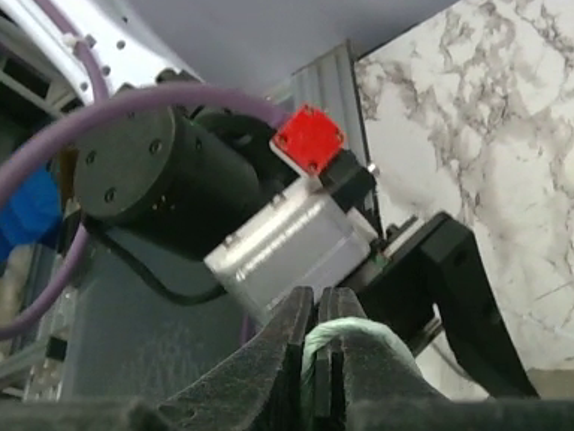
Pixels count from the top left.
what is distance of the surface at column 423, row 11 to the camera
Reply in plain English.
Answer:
The surface at column 423, row 11 has a depth from the camera of 0.738 m.
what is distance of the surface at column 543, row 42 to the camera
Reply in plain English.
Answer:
The surface at column 543, row 42 has a depth from the camera of 0.568 m.
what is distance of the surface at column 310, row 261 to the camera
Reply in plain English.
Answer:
The surface at column 310, row 261 has a depth from the camera of 0.186 m.
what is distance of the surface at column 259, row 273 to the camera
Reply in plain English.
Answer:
The surface at column 259, row 273 has a depth from the camera of 0.182 m.
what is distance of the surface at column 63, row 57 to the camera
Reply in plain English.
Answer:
The surface at column 63, row 57 has a depth from the camera of 0.372 m.
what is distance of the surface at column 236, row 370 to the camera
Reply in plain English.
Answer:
The surface at column 236, row 370 has a depth from the camera of 0.091 m.
